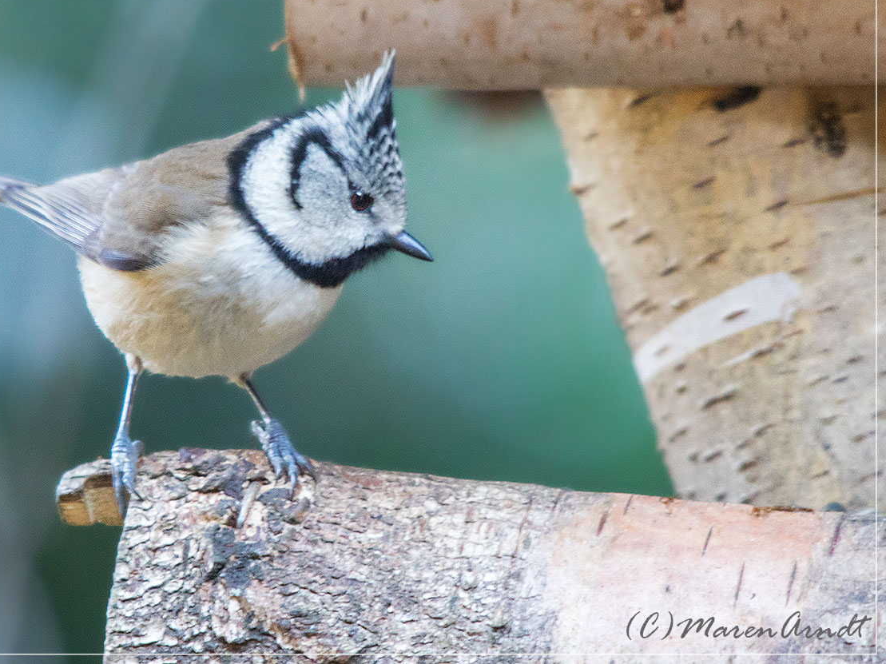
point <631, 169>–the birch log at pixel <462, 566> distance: 13.8 cm.
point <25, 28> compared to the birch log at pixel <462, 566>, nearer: The birch log at pixel <462, 566>.
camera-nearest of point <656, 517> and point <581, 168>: Point <656, 517>.
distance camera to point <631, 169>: 30.0 cm.
